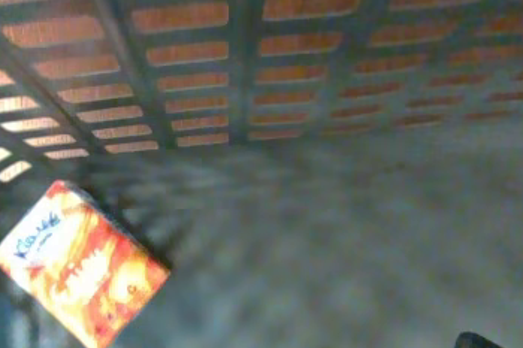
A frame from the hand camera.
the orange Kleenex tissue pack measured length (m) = 0.074
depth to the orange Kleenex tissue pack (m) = 0.237
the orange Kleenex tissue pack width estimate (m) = 0.052
